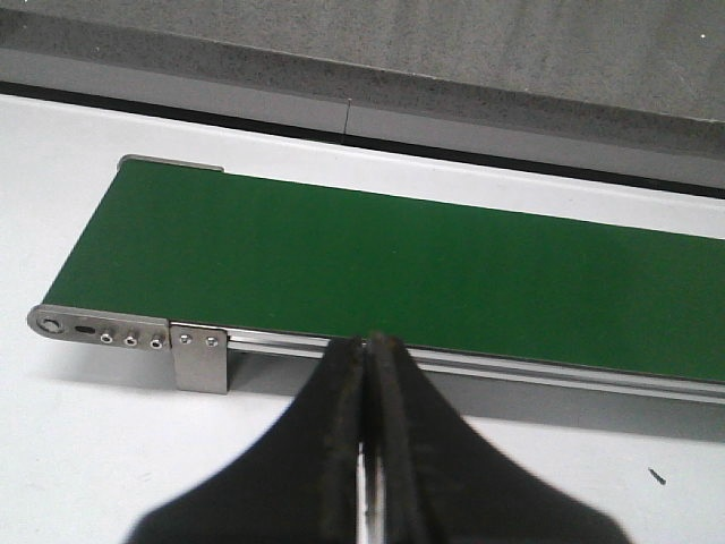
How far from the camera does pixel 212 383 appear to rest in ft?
1.212

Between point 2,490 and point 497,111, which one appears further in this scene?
point 497,111

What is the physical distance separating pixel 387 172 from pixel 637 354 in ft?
1.010

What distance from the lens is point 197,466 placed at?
0.342 m

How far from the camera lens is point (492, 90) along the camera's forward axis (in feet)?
1.826

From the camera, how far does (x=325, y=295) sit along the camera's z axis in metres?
0.365

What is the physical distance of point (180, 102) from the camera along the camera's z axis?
1.953 ft

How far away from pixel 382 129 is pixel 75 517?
44.5cm

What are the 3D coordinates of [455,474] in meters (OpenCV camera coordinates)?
(0.011, 0.028, 0.069)

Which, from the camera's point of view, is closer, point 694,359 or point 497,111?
point 694,359

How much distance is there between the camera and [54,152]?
53.0 cm

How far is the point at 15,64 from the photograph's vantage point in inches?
22.39

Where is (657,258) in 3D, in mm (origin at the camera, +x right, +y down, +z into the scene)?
(231, 9, 440)

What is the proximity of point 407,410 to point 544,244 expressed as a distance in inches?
14.77

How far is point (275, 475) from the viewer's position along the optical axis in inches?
2.67

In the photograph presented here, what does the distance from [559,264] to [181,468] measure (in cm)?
29.6

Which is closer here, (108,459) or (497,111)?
(108,459)

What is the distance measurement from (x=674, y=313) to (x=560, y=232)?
99mm

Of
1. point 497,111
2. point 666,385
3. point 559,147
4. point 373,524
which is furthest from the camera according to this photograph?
point 559,147

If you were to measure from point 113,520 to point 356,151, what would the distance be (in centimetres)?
41.4

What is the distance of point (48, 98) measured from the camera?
602 mm

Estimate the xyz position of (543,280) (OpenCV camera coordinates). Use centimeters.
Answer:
(13.1, 2.4, 40.5)

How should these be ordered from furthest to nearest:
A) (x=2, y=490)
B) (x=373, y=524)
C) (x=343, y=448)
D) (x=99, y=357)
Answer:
(x=99, y=357) → (x=2, y=490) → (x=373, y=524) → (x=343, y=448)
